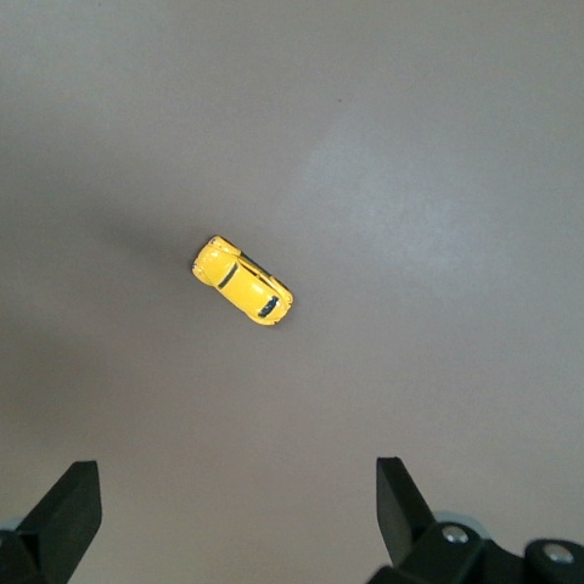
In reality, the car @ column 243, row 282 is 43 millimetres wide.
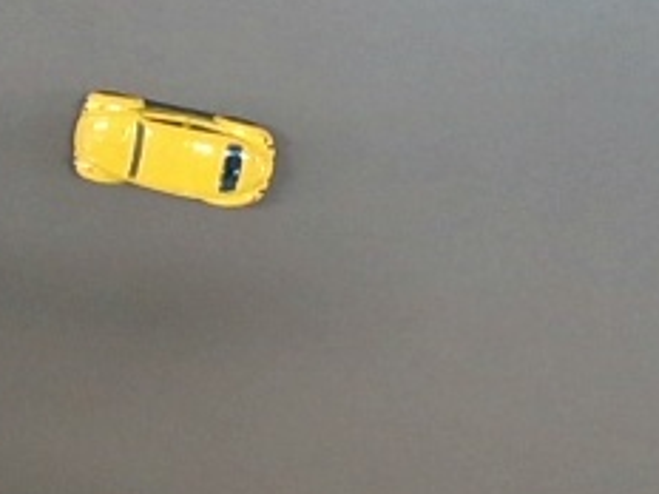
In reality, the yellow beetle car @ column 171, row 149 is 44 millimetres wide.
